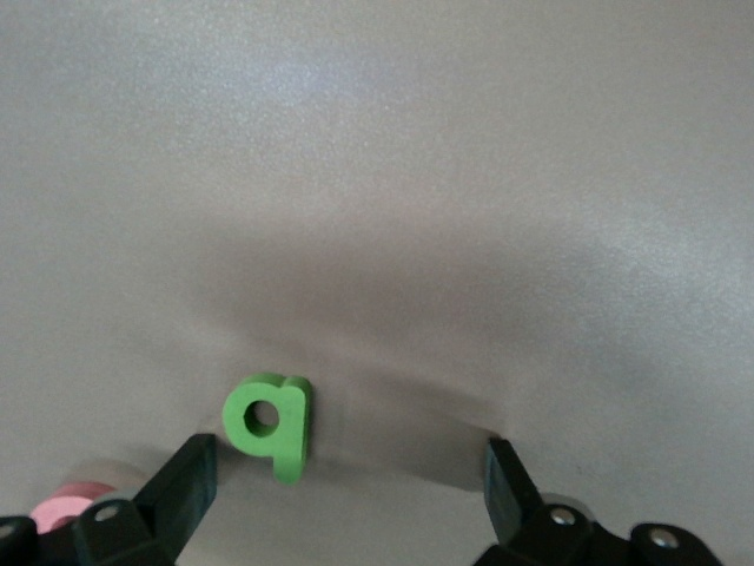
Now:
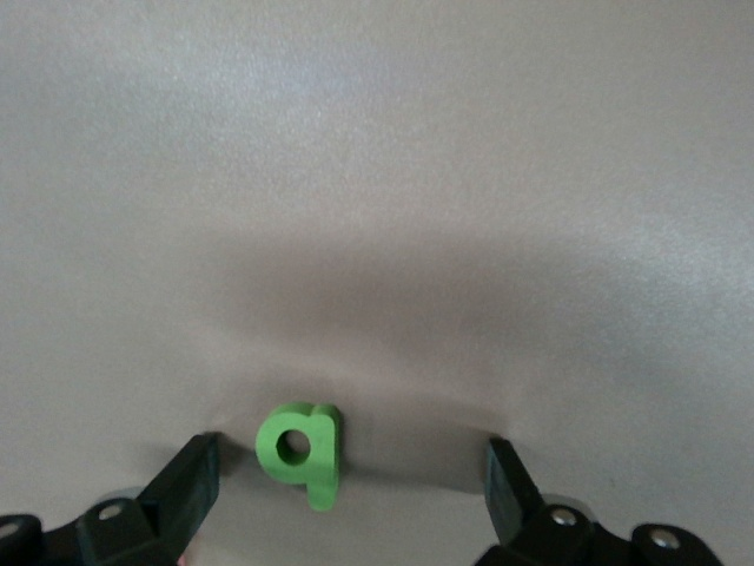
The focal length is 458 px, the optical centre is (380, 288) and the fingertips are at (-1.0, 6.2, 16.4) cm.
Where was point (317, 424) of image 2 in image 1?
[287, 396]
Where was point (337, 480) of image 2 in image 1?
[305, 455]
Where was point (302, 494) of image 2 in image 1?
[267, 467]
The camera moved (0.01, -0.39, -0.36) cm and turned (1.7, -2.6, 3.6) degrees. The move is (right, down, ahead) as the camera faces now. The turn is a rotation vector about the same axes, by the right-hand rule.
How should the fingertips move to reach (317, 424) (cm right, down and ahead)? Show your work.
In image 1: (287, 396)
Lens distortion: small
With the camera's turn undone = (287, 396) rotated by (-1.7, 2.6, -3.6) degrees = (315, 415)
Parallax in y = 415 − 424 = -9 px, too small to triangulate
Estimated depth ≈ 13.7 cm
Right of the camera = (x − centre x) × depth ÷ focal length = (317 − 380) × 13.7 ÷ 458 = -1.9 cm
Down from the camera = (y − centre y) × depth ÷ focal length = (424 − 288) × 13.7 ÷ 458 = 4.1 cm
From the fingertips = (right, down, depth) − fingertips = (-1.9, 4.1, 13.7) − (-1.0, 6.2, 16.4) = (-0.9, -2.1, -2.7) cm
If I closed now, would that point be between the fingertips? no
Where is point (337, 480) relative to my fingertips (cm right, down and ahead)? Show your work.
In image 1: (305, 455)
Lens distortion: small
With the camera's turn undone = (305, 455) rotated by (-1.7, 2.6, -3.6) degrees = (337, 473)
Parallax in y = 473 − 480 = -7 px, too small to triangulate
Estimated depth ≈ 14.5 cm
Right of the camera = (x − centre x) × depth ÷ focal length = (337 − 380) × 14.5 ÷ 458 = -1.4 cm
Down from the camera = (y − centre y) × depth ÷ focal length = (480 − 288) × 14.5 ÷ 458 = 6.1 cm
From the fingertips = (right, down, depth) − fingertips = (-1.4, 6.1, 14.5) − (-1.0, 6.2, 16.4) = (-0.4, -0.1, -1.9) cm
If I closed now, would that point be between the fingertips? yes
